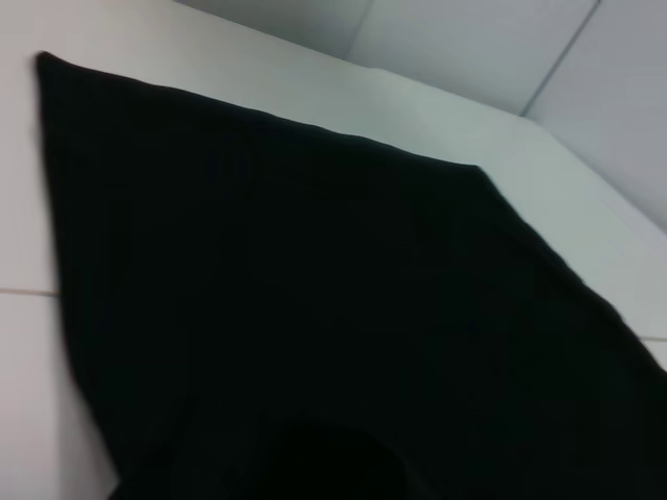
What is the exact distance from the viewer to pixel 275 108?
0.684 metres

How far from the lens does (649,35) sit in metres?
1.043

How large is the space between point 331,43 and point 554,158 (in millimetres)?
410

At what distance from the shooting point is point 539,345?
51.8cm

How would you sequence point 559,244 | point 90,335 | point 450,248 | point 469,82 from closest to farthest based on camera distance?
point 90,335 → point 450,248 → point 559,244 → point 469,82

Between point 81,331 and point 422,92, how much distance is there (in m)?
0.811

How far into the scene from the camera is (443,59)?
3.603 feet

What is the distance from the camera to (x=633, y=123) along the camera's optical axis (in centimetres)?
106.1

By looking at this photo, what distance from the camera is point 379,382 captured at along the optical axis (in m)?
0.389

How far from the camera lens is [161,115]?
538mm

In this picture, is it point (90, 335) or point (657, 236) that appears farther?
point (657, 236)

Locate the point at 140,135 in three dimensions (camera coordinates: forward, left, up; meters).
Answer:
(0.492, 0.144, 0.091)

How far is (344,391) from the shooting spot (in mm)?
367

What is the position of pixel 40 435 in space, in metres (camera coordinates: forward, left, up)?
(0.267, 0.119, -0.076)

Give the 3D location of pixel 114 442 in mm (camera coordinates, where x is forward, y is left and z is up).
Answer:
(274, 91, -81)

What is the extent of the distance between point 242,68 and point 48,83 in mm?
282

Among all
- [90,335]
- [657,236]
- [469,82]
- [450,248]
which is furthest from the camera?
[469,82]

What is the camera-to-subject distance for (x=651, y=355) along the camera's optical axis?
22.74 inches

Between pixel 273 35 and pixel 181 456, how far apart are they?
0.823 meters

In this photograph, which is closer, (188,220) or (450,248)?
(188,220)

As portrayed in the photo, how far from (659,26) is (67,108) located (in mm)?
950

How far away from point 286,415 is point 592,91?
39.16 inches
